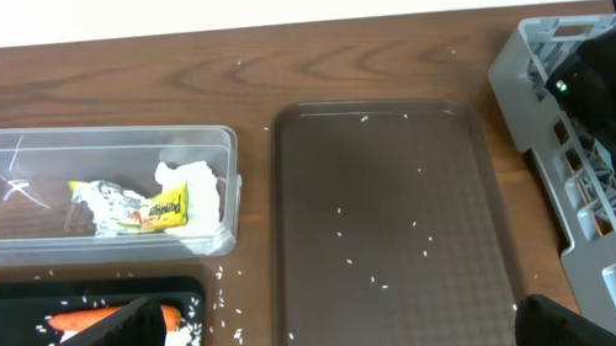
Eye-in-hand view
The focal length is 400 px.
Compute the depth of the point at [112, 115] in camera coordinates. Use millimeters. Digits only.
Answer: 590
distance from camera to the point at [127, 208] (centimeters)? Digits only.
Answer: 48.4
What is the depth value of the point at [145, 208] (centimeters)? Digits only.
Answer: 49.0
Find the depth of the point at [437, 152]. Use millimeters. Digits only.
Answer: 556
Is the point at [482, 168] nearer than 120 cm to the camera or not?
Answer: Yes
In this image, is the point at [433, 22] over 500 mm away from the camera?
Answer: Yes
